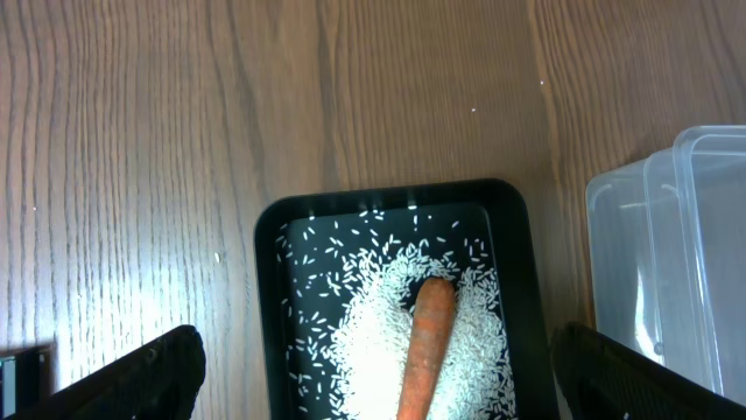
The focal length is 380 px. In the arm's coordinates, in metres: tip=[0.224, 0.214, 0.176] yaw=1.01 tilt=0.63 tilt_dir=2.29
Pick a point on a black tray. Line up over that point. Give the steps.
Black tray: pixel (483, 203)
Where the gripper would land: (322, 292)
Error right in the picture ≈ 0.124 m
Error up in the picture ≈ 0.068 m
Picture right, in the arm's axes = (cos(yaw), sin(yaw)) = (cos(1.01), sin(1.01)) = (0.532, 0.847)
Picture up, in the arm's axes = (-sin(yaw), cos(yaw)) = (-0.847, 0.532)
Move = error right × picture right + error up × picture up = 0.124 × (0.532, 0.847) + 0.068 × (-0.847, 0.532) = (0.008, 0.141) m
Target = tip + move = (0.224, 0.214) + (0.008, 0.141) = (0.232, 0.355) m
Length of the move = √(0.008² + 0.141²) = 0.141 m
Already lined up (within 0.02 m)? 0.141 ≥ 0.02, so no
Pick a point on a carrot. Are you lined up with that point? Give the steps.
Carrot: pixel (436, 296)
Where the gripper would land: (322, 292)
Error right in the picture ≈ 0.077 m
Error up in the picture ≈ -0.002 m
Picture right, in the arm's axes = (cos(yaw), sin(yaw)) = (cos(1.01), sin(1.01)) = (0.532, 0.847)
Picture up, in the arm's axes = (-sin(yaw), cos(yaw)) = (-0.847, 0.532)
Move = error right × picture right + error up × picture up = 0.077 × (0.532, 0.847) + (-0.002) × (-0.847, 0.532) = (0.043, 0.064) m
Target = tip + move = (0.224, 0.214) + (0.043, 0.064) = (0.267, 0.278) m
Length of the move = √(0.043² + 0.064²) = 0.077 m
Lined up (within 0.02 m)? 0.077 ≥ 0.02, so no
